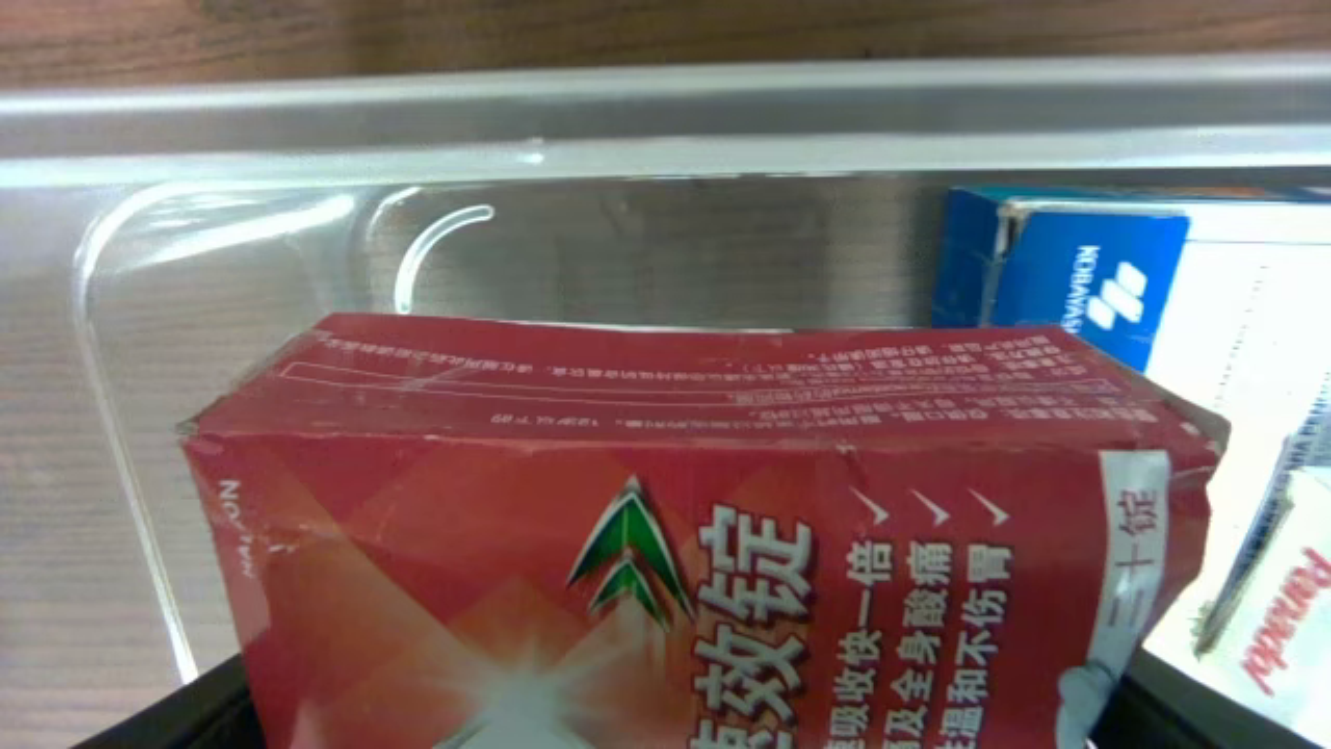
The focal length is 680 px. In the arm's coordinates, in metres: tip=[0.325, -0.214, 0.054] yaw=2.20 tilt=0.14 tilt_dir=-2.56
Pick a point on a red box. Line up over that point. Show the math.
Red box: at (589, 537)
Going straight down, the gripper lands at: (665, 440)
Offset right in the image ≈ -0.006 m
Offset up in the image ≈ 0.032 m, ignoring height (the point only appears below the landing spot because of the viewpoint)
Image right, in the arm's axes = (cos(yaw), sin(yaw)) = (cos(2.20), sin(2.20)) = (-0.589, 0.808)
Image up, in the arm's axes = (-sin(yaw), cos(yaw)) = (-0.808, -0.589)
Move = offset right × image right + offset up × image up = -0.006 × (-0.589, 0.808) + 0.032 × (-0.808, -0.589) = (-0.022, -0.024) m
Target = tip + move = (0.325, -0.214) + (-0.022, -0.024) = (0.303, -0.238) m
Length of the move = √((-0.022)² + (-0.024)²) = 0.033 m
Lined up before the move (within 0.02 m)? 0.033 ≥ 0.02, so no
